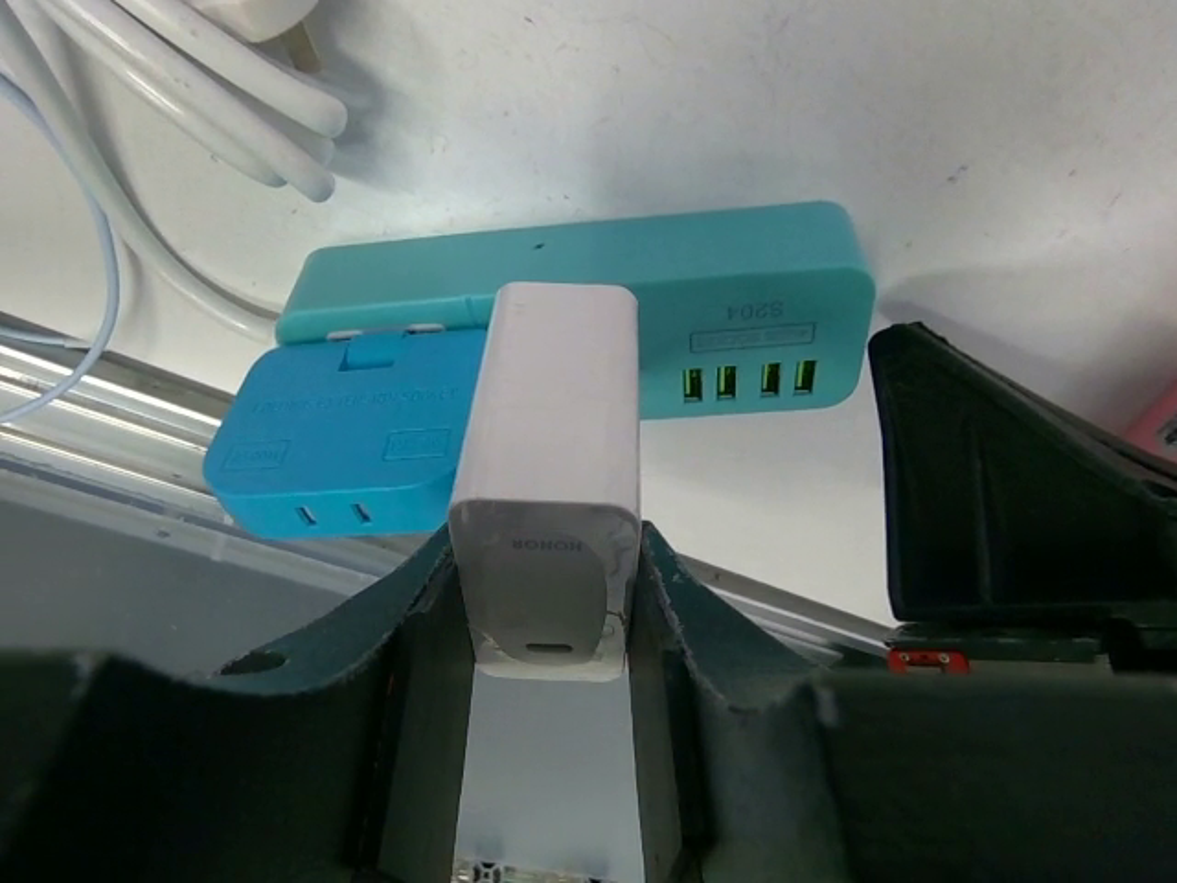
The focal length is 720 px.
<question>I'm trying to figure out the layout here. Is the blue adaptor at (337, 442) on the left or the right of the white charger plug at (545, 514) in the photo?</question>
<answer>left</answer>
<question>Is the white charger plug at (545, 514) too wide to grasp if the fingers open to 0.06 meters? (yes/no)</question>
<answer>no</answer>
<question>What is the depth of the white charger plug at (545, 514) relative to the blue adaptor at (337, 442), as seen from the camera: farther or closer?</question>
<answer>closer</answer>
